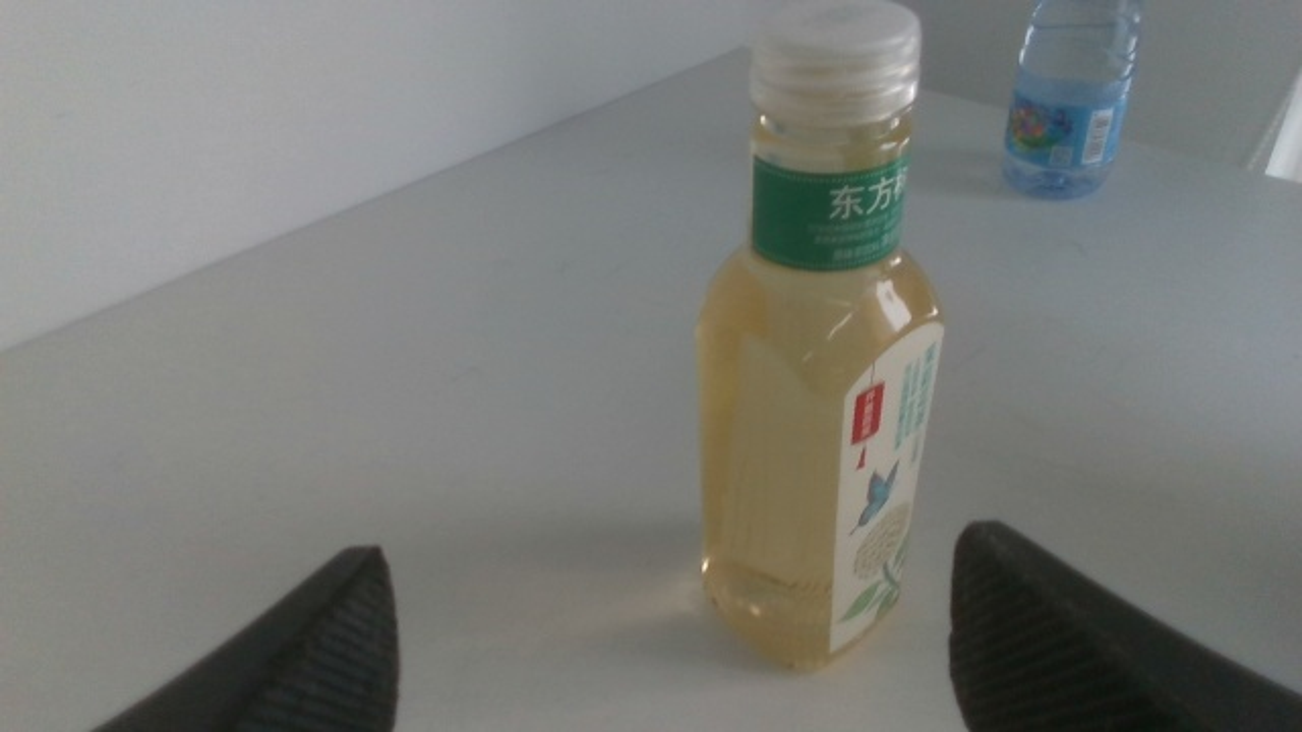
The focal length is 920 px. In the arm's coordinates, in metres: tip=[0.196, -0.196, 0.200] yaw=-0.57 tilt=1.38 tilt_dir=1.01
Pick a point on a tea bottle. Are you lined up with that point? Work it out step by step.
Tea bottle: at (818, 367)
Spot straight below the gripper: below the image
Offset right in the image ≈ 0.037 m
Offset up in the image ≈ 0.111 m
Image right, in the arm's axes = (cos(yaw), sin(yaw)) = (cos(-0.57), sin(-0.57)) = (0.842, -0.540)
Image up, in the arm's axes = (-sin(yaw), cos(yaw)) = (0.540, 0.842)
Move = offset right * image right + offset up * image up = 0.037 * (0.842, -0.540) + 0.111 * (0.540, 0.842) = (0.091, 0.073) m
Goal = tip + move = (0.196, -0.196) + (0.091, 0.073) = (0.287, -0.123) m
Distance to move = sqrt(0.091^2 + 0.073^2) = 0.117 m
Lined up (within 0.02 m)? 0.117 >= 0.02, so no
